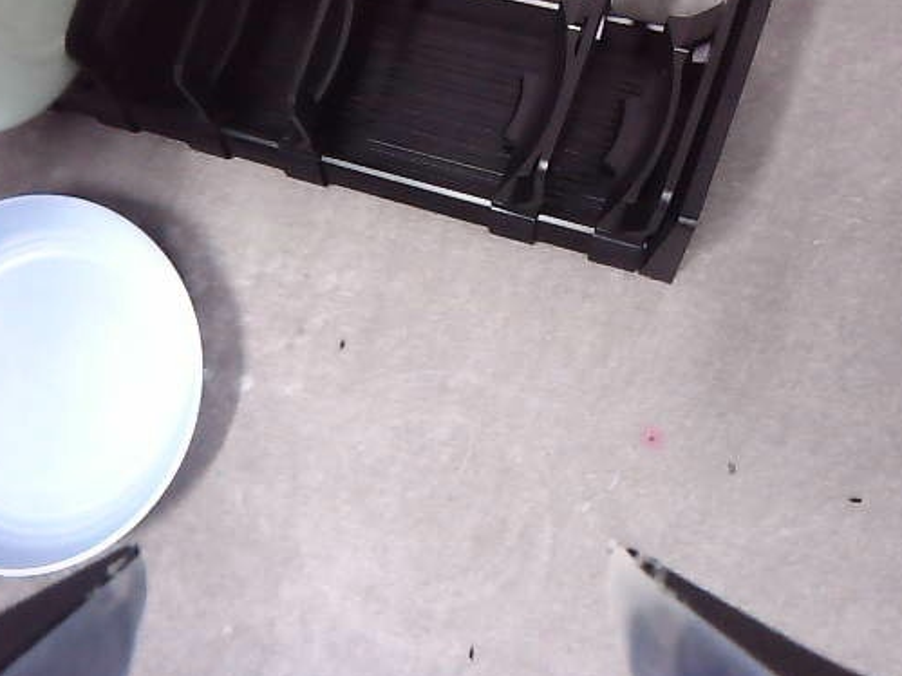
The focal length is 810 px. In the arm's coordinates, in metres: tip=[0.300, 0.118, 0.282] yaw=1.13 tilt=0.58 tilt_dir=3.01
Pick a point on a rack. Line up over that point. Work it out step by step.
Rack: at (563, 122)
Spot straight below the gripper: (497, 560)
Offset right in the image ≈ 0.035 m
Offset up in the image ≈ 0.193 m
Image right, in the arm's axes = (cos(yaw), sin(yaw)) = (cos(1.13), sin(1.13)) = (0.427, 0.904)
Image up, in the arm's axes = (-sin(yaw), cos(yaw)) = (-0.904, 0.427)
Move = offset right · image right + offset up · image up = 0.035 · (0.427, 0.904) + 0.193 · (-0.904, 0.427) = (-0.160, 0.114) m
Target = tip + move = (0.300, 0.118) + (-0.160, 0.114) = (0.140, 0.232) m
Length of the move = √((-0.160)² + 0.114²) = 0.196 m
Already lined up (within 0.02 m)? 0.196 ≥ 0.02, so no
